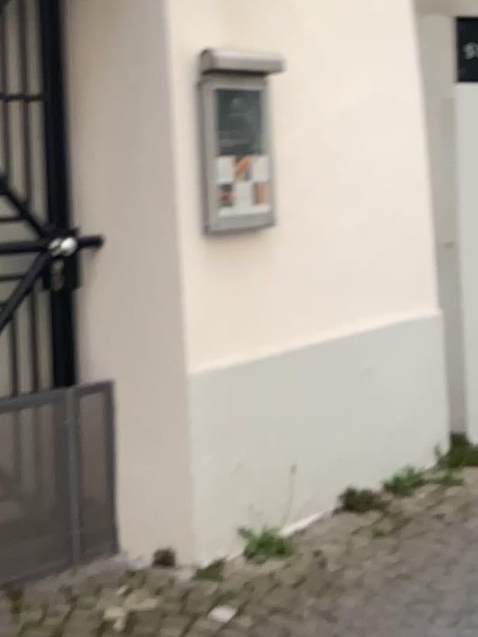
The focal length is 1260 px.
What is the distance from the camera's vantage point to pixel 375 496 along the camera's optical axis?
4.76 m

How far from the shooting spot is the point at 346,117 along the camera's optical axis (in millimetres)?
4818

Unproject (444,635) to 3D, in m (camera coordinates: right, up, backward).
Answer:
(0.56, -0.87, -3.58)

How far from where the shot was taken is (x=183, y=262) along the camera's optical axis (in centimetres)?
397

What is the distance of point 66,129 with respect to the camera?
415cm

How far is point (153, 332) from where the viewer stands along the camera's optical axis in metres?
4.01

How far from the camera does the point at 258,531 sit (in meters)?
4.28

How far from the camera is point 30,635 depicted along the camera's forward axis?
348 centimetres

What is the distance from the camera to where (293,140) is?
4539mm

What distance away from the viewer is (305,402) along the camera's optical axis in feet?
14.9
